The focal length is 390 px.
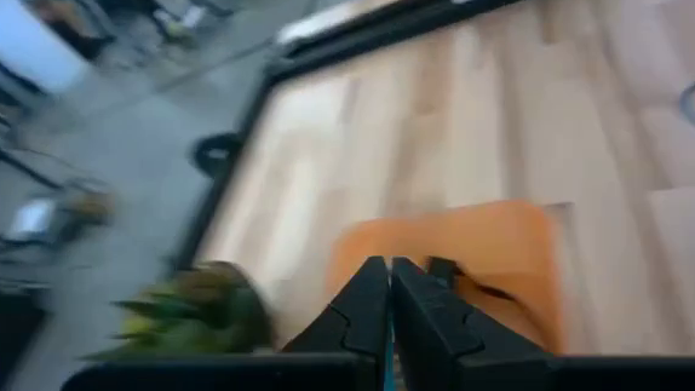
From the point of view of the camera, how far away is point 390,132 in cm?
40.0

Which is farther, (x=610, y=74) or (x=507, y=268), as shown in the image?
(x=610, y=74)

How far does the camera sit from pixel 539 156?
0.300 m

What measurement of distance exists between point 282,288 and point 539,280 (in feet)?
0.682

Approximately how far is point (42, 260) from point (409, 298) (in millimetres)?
3220

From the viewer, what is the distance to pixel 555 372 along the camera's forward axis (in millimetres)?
34

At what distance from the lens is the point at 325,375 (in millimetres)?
34

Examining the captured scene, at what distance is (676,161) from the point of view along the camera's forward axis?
248mm

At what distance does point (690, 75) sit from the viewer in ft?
0.915

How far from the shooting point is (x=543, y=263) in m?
0.224

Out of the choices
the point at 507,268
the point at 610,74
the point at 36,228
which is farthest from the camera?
the point at 36,228

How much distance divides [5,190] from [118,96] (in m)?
1.242

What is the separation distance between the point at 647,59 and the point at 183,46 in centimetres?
410.7

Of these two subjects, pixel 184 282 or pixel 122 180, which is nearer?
pixel 184 282

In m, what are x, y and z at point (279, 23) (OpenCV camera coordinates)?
(-0.531, -1.336, 3.082)

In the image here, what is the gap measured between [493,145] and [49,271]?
2937 millimetres

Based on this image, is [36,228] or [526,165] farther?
[36,228]

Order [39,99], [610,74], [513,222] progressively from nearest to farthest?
[513,222] → [610,74] → [39,99]

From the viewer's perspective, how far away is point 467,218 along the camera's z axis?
226 millimetres

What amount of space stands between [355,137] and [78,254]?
260.8 centimetres

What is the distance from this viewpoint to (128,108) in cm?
349.1

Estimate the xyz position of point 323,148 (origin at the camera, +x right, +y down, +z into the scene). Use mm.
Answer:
(-26, -52, 439)

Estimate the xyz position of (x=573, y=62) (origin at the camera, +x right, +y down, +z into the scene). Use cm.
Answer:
(19.7, -11.6, 34.0)
